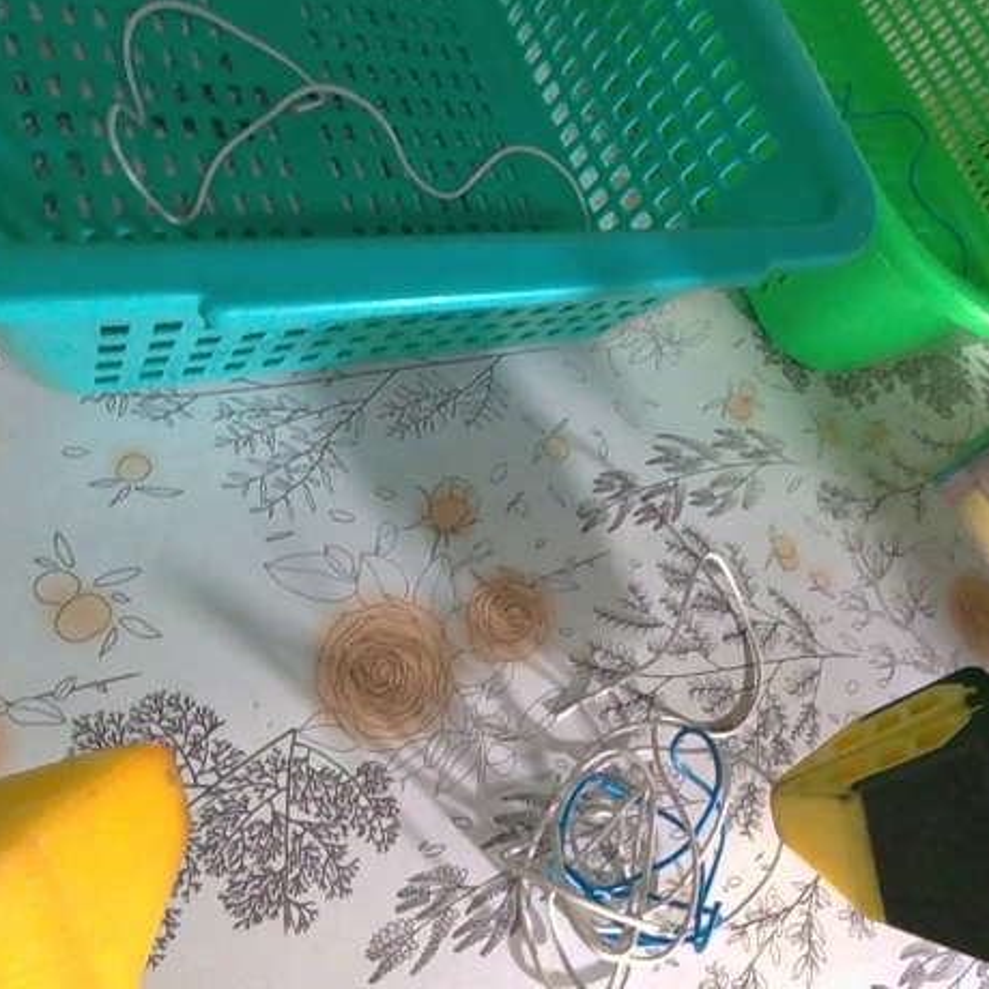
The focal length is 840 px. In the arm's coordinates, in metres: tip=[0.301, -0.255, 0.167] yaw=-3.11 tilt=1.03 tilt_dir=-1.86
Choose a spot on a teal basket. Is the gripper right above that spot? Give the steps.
Teal basket: pixel (658, 74)
Spot straight below the gripper: (325, 866)
Error right in the image ≈ 0.067 m
Error up in the image ≈ 0.253 m
Image right, in the arm's axes = (cos(yaw), sin(yaw)) = (cos(-3.11), sin(-3.11)) = (-1.000, -0.032)
Image up, in the arm's axes = (-sin(yaw), cos(yaw)) = (0.032, -1.000)
Move = error right · image right + error up · image up = 0.067 · (-1.000, -0.032) + 0.253 · (0.032, -1.000) = (-0.059, -0.255) m
Goal = tip + move = (0.301, -0.255) + (-0.059, -0.255) = (0.242, -0.510) m
Length of the move = √((-0.059)² + (-0.255)²) = 0.262 m
Lined up (within 0.02 m)? 0.262 ≥ 0.02, so no
